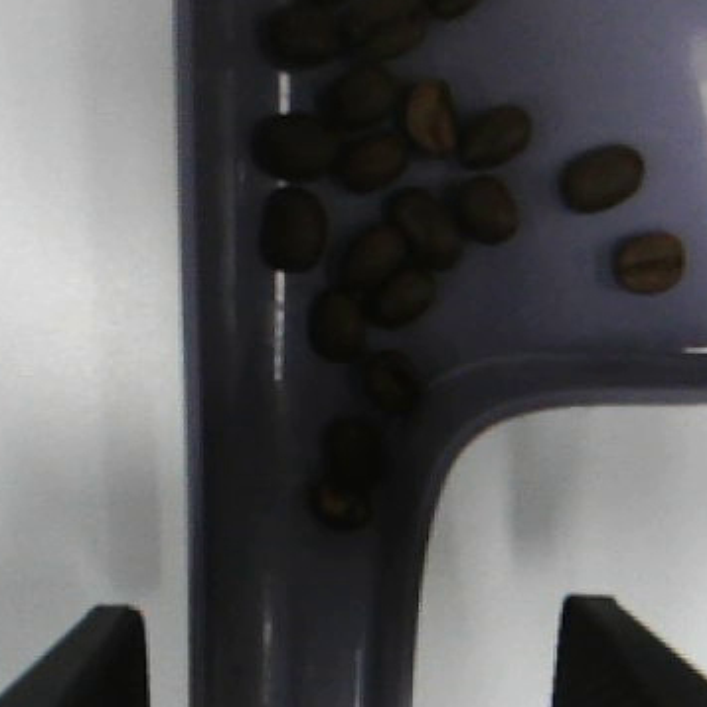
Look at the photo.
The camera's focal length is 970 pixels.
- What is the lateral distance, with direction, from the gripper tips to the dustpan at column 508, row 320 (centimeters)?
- 2.4 cm to the right
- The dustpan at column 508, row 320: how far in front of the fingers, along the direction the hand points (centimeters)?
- about 3.6 cm
